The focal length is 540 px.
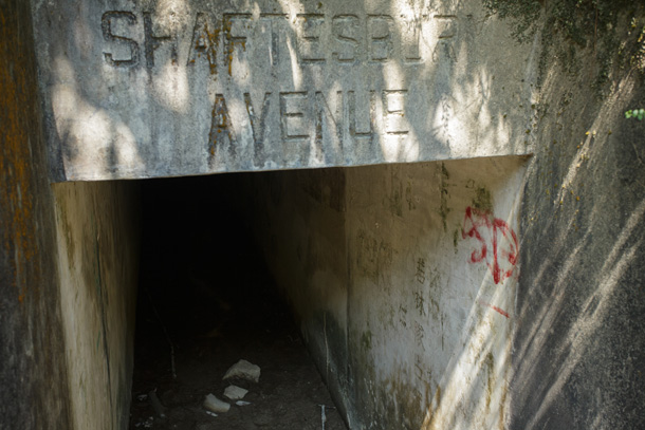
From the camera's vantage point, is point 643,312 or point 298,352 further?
point 298,352

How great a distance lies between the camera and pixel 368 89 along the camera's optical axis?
2.37 m

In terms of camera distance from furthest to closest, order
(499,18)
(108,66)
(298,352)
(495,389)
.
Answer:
1. (298,352)
2. (495,389)
3. (499,18)
4. (108,66)

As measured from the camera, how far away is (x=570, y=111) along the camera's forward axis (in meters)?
2.54

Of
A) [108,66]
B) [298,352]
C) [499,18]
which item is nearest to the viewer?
[108,66]

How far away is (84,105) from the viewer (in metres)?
1.99

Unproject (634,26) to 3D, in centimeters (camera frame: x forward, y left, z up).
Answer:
(227, -131, 79)

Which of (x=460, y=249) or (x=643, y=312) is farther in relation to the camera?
(x=460, y=249)

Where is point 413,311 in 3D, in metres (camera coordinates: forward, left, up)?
(4.01, -0.67, -0.71)

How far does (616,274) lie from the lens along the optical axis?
2367mm

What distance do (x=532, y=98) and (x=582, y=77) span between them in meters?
0.23

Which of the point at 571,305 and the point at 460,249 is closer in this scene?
the point at 571,305

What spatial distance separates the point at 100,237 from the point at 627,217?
10.7ft

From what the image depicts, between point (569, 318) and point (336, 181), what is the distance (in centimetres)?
313

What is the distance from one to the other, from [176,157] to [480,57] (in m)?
1.44

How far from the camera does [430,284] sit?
3721mm

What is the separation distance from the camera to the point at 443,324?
141 inches

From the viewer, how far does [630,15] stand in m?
2.28

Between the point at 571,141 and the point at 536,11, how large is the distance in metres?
0.62

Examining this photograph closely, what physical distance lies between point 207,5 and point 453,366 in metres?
2.58

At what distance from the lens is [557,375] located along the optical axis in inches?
104

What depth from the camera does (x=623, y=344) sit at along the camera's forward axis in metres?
2.34

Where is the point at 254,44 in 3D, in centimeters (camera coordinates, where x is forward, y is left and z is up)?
(218, 27, 68)
